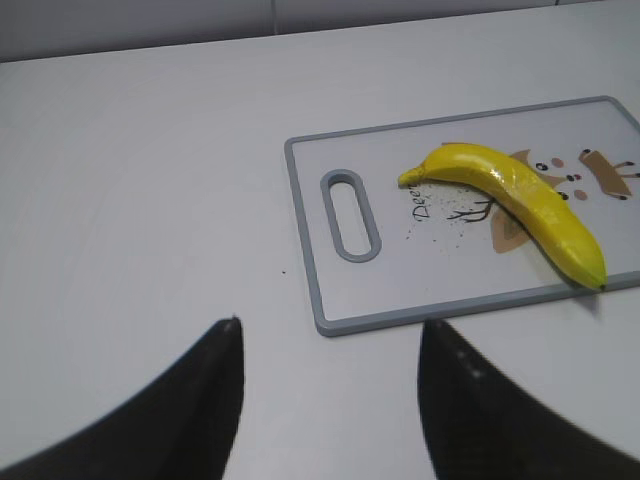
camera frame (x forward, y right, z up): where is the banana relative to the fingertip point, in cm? (31.6, 13.8, 8.4)
